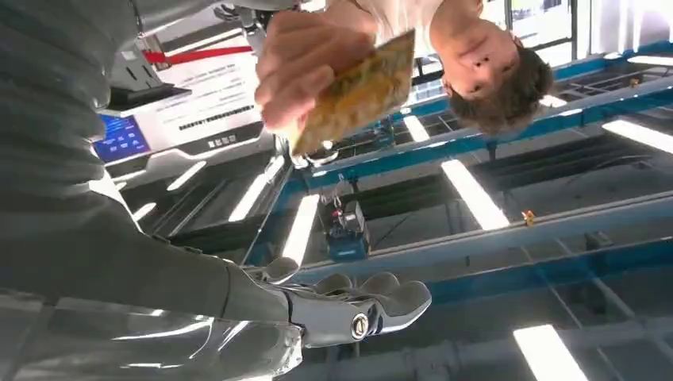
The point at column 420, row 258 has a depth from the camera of 8.2 feet.
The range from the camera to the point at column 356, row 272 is 8.7 feet.
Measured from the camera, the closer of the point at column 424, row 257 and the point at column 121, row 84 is the point at column 121, row 84.
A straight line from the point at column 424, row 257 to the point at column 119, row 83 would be 6.9 feet long.
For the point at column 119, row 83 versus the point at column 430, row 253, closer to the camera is the point at column 119, row 83.
